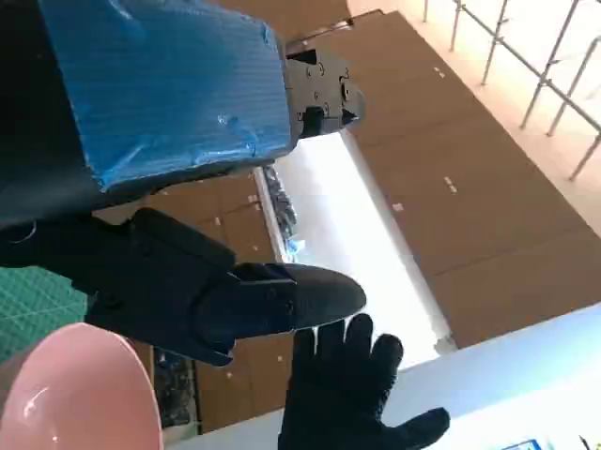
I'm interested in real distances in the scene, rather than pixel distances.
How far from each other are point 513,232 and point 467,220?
221 mm

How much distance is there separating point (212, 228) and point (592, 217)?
7.549ft

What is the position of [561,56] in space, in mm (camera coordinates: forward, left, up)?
(2651, -1904, 1244)

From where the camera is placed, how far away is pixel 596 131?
2.434m

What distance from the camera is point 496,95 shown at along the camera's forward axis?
289.9 centimetres

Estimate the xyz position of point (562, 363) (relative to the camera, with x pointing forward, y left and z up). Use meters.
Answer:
(0.872, -0.629, -0.326)

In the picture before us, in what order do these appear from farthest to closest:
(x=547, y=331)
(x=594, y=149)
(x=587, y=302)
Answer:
1. (x=594, y=149)
2. (x=587, y=302)
3. (x=547, y=331)

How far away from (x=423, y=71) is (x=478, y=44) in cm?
102.3

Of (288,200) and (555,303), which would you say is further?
(288,200)

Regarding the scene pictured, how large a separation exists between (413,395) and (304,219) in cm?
159.2

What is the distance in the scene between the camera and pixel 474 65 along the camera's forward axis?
3.126m

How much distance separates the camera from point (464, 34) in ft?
11.031

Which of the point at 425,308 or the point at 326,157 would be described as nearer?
the point at 425,308

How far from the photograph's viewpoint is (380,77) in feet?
8.997

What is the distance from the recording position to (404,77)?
2.672 meters

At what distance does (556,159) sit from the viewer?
2.458 meters

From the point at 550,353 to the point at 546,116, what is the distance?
7.873ft

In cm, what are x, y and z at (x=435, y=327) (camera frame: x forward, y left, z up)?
(172.9, -64.1, -47.3)

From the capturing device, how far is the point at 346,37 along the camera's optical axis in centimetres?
316.6

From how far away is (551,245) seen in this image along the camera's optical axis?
174.6 cm

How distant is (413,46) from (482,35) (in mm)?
923

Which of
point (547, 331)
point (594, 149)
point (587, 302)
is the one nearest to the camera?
point (547, 331)
